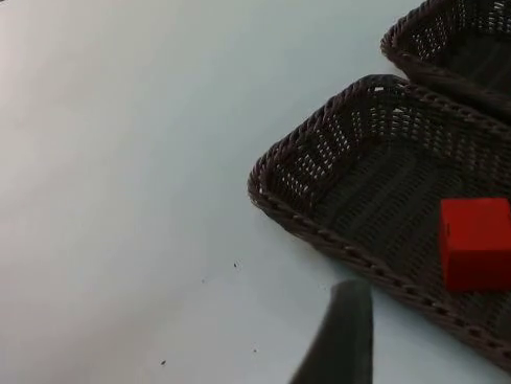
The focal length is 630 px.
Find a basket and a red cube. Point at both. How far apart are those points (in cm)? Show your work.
Basket: pixel (356, 182), depth: about 55.8 cm
Red cube: pixel (479, 240), depth: about 44.8 cm
Offset in the image plane: about 8.9 cm
Depth offset = 55.8 - 44.8 = 11.0 cm
Total distance = sqrt(offset in the image plane^2 + depth offset^2) = sqrt(8.9^2 + 11.0^2) = 14.1 cm
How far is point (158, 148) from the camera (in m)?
0.618
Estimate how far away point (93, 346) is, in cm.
46.8
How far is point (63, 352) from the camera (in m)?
0.465
